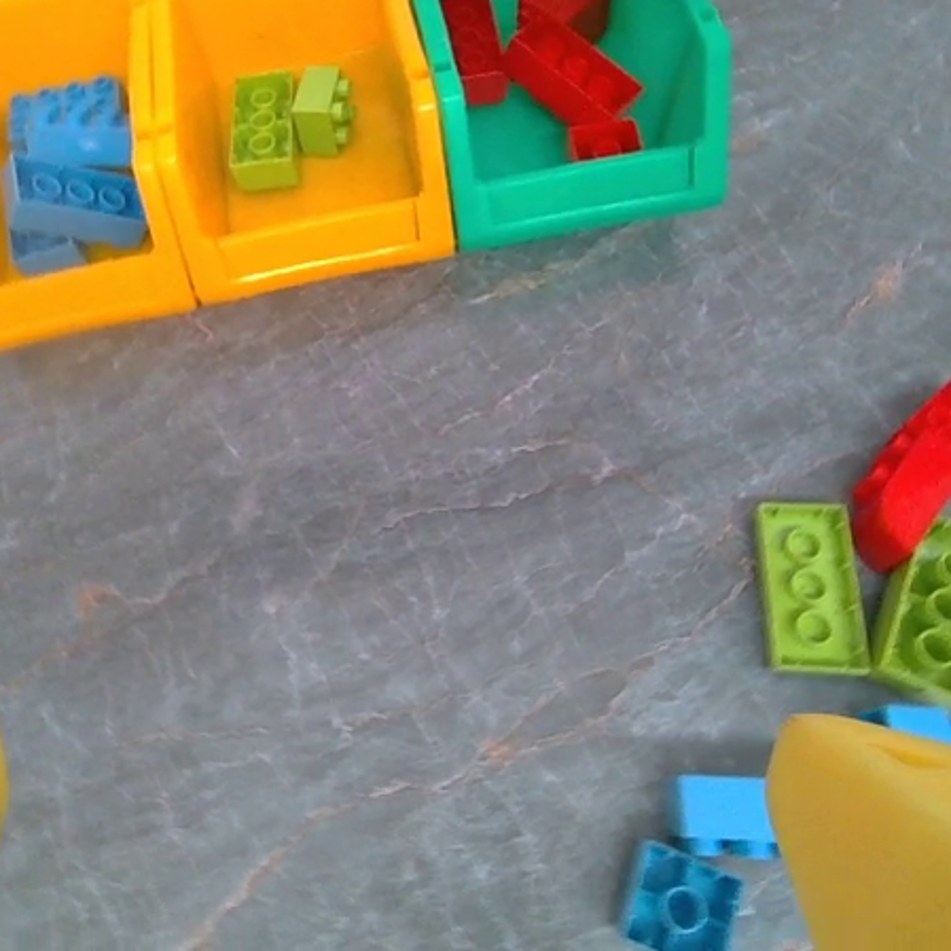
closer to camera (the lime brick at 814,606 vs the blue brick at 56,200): The lime brick.
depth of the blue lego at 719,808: 10.6 in.
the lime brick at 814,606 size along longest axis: 2.5 in.
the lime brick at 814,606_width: 1.4 in.
